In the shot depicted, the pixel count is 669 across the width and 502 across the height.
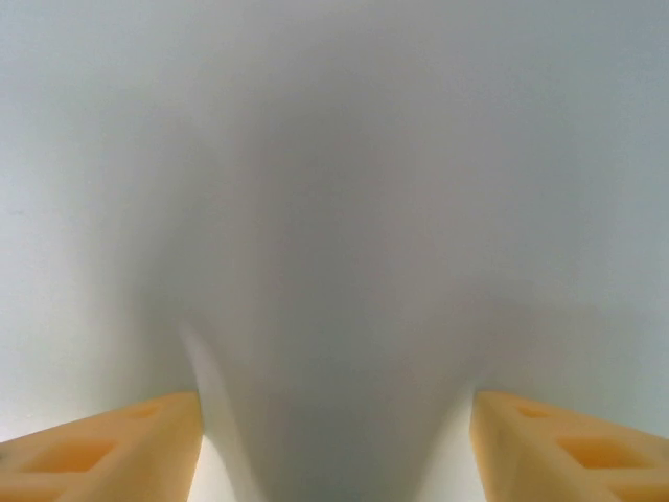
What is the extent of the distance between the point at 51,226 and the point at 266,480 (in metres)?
0.073

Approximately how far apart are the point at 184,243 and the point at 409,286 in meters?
0.045

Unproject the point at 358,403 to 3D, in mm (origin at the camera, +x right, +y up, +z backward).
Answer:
(5, -33, -91)

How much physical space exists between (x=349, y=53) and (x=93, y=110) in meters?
0.046

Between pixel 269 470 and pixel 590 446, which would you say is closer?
pixel 590 446

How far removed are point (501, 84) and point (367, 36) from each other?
2.4cm

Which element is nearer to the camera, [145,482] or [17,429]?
[145,482]

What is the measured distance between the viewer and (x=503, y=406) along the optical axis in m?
0.080

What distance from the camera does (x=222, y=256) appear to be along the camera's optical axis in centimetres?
8.0

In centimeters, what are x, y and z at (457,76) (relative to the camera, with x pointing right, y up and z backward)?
(2.1, 3.1, -7.0)

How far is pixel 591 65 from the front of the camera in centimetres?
6.9

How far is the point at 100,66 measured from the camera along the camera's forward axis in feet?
0.228

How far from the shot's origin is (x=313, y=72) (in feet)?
0.229

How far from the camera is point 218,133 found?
0.240ft

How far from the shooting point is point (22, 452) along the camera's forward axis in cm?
6.4

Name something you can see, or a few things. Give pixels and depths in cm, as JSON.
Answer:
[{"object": "paper", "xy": [336, 210], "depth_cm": 7.7}]

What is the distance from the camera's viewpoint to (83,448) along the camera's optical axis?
70 millimetres
